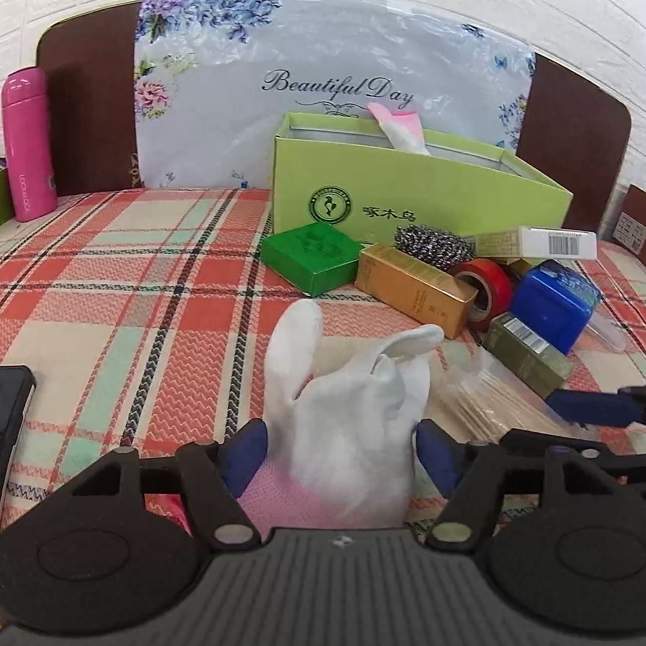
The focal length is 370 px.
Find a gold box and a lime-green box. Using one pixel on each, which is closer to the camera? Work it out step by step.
Gold box: pixel (414, 288), depth ≈ 23.5 cm
Lime-green box: pixel (340, 173), depth ≈ 27.1 cm
Compare the depths: 23.5 < 27.1
Answer: gold box
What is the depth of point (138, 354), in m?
0.191
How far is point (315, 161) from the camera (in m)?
0.263
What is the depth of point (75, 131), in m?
0.328
